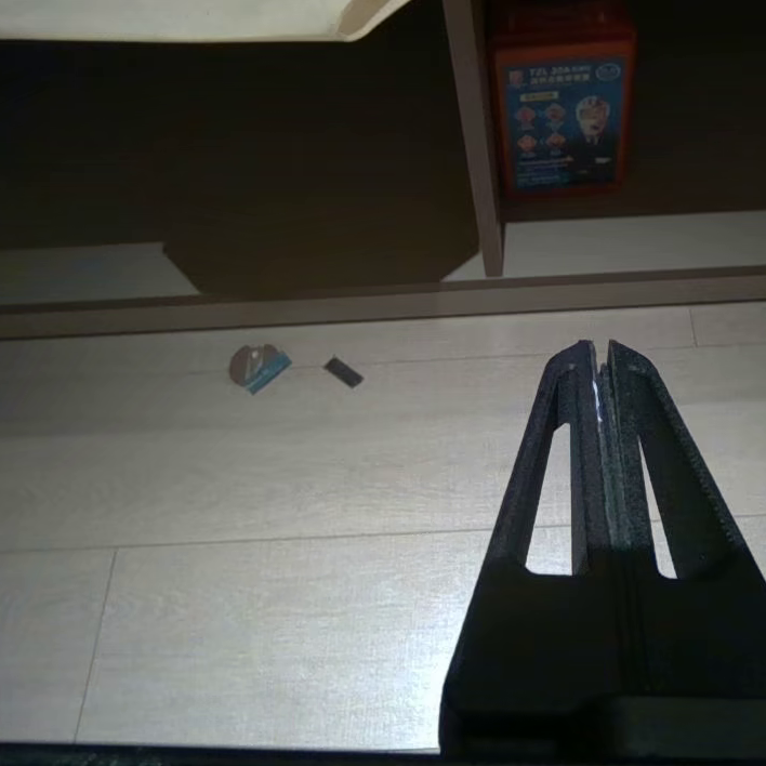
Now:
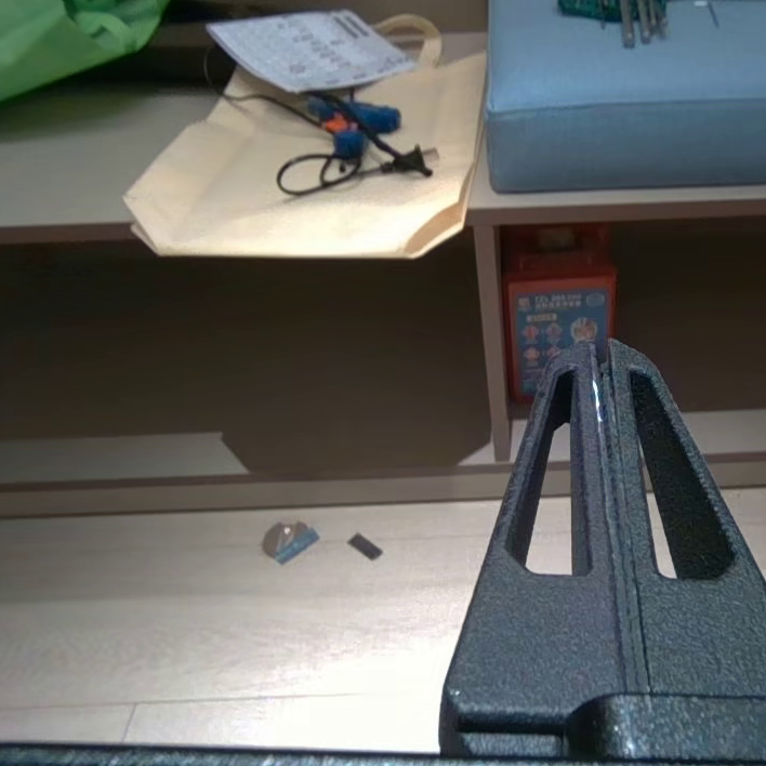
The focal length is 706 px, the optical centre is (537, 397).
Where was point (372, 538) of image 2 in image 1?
[351, 362]
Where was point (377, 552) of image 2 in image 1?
[357, 379]
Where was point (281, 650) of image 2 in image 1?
[262, 490]
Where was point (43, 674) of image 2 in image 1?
[14, 517]
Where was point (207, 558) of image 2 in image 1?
[169, 388]
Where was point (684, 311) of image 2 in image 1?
[717, 73]
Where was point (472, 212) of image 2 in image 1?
out of view
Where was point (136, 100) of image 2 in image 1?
out of view
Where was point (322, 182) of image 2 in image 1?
out of view
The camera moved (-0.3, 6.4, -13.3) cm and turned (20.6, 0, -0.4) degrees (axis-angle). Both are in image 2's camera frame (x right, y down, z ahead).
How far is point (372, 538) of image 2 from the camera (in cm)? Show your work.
Same point in image 1: (351, 362)
Lens distortion: small
Corrected for the turn = (351, 362) rotated by (-20.6, 0, 0.4) degrees = (341, 622)
Parallax in y = 622 - 538 = 84 px
Pixels from centre = 622 - 397 = 225 px
Depth = (focal length * move down - pixels from centre * move ahead) / parallax = (706 * 6.4 - 225 * (-13.3)) / 84 = (4518.4 - (-2992.5)) / 84 = 7510.9 / 84 = 89.4 cm
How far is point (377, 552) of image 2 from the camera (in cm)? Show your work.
Same point in image 1: (357, 379)
Lens distortion: small
Corrected for the turn = (357, 379) rotated by (-20.6, 0, 0.4) degrees = (346, 641)
Parallax in y = 641 - 552 = 89 px
Pixels from centre = 641 - 397 = 244 px
Depth = (focal length * move down - pixels from centre * move ahead) / parallax = (706 * 6.4 - 244 * (-13.3)) / 89 = (4518.4 - (-3245.2)) / 89 = 7763.6 / 89 = 87.2 cm
